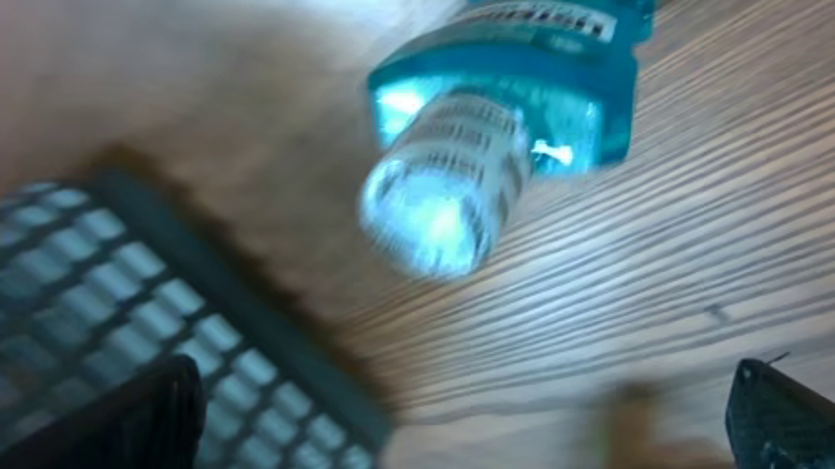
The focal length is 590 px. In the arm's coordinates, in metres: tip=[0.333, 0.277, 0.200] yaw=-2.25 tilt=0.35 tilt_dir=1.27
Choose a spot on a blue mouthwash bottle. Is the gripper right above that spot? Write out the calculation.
Blue mouthwash bottle: at (504, 93)
Where the gripper would land: (555, 165)
Offset right in the image ≈ -0.015 m
Offset up in the image ≈ 0.017 m
Image right, in the arm's axes = (cos(yaw), sin(yaw)) = (cos(-2.25), sin(-2.25)) = (-0.628, -0.778)
Image up, in the arm's axes = (-sin(yaw), cos(yaw)) = (0.778, -0.628)
Move = offset right * image right + offset up * image up = -0.015 * (-0.628, -0.778) + 0.017 * (0.778, -0.628) = (0.023, 0.001) m
Target = tip + move = (0.333, 0.277) + (0.023, 0.001) = (0.356, 0.278) m
Length of the move = sqrt(0.023^2 + 0.001^2) = 0.023 m
Lined up (within 0.02 m)? 0.023 >= 0.02, so no
